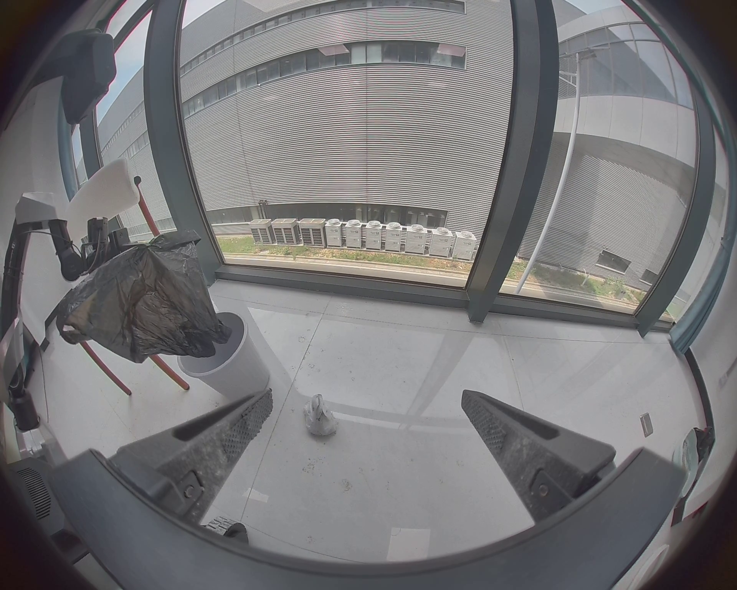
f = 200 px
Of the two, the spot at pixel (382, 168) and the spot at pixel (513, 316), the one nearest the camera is the spot at pixel (382, 168).
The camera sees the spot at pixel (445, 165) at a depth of 57.1 cm.
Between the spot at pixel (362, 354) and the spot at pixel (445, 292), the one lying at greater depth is the spot at pixel (445, 292).
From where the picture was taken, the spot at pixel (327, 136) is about 57.3 cm away.
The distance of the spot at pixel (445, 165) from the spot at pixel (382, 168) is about 21.5 cm.
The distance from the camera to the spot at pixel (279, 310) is 86.5 cm.
